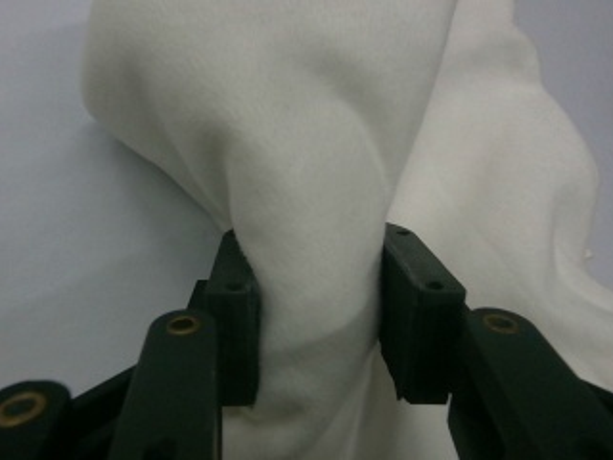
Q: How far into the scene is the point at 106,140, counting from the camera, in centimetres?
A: Its depth is about 11.2 centimetres.
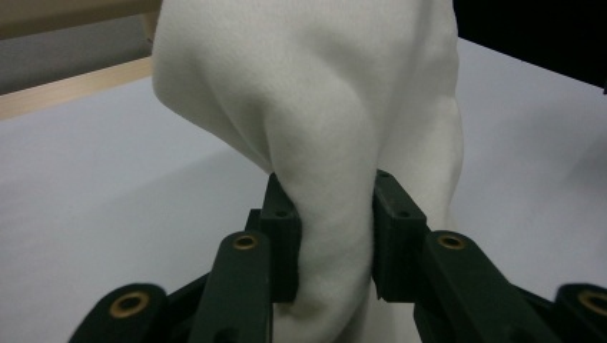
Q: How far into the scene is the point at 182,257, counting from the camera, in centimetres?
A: Its depth is about 20.0 centimetres.
